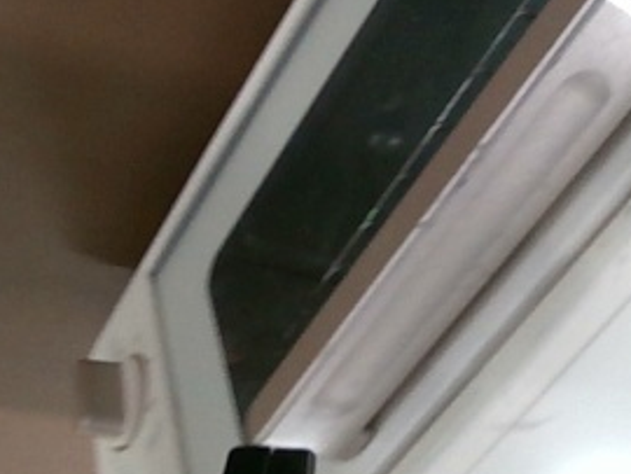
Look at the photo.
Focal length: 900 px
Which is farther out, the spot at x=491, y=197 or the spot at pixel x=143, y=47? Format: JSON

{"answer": "spot at pixel x=143, y=47"}

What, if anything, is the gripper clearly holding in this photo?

Nothing that can be seen

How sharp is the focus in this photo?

The picture is soft and somewhat blurry, with little fine detail.

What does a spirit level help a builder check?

It shows whether a surface is perfectly horizontal or vertical.

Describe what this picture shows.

It is a tilted close-up of a pale, appliance-like object with a dark glossy panel and a small protruding part at lower left, against a brown background.

